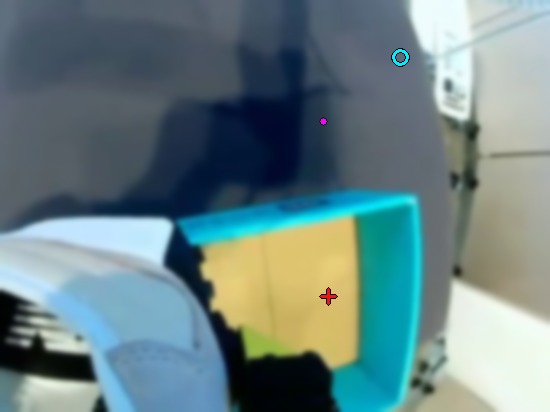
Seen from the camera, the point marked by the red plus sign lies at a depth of 426 millimetres.
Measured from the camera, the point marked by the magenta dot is 410 millimetres away.
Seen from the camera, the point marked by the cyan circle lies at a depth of 446 millimetres.
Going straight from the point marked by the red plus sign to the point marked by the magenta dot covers 258 millimetres.
